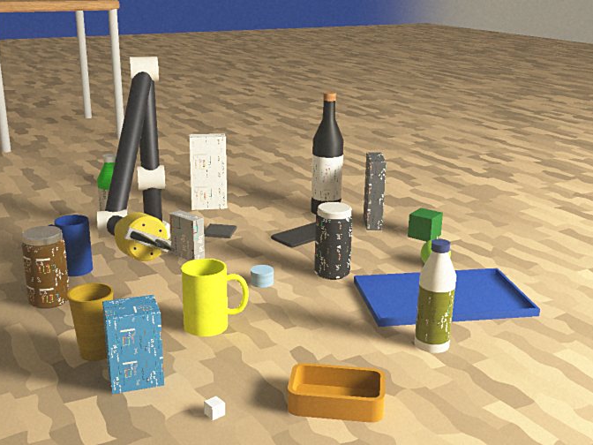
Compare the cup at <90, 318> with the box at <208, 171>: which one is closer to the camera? The cup, by the look of it.
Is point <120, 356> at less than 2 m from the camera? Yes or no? Yes.
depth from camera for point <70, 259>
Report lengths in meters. I'd say 1.43 m.
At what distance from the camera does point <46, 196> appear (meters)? The camera is 1.91 m from point <46, 196>.
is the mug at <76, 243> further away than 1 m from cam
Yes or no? Yes.
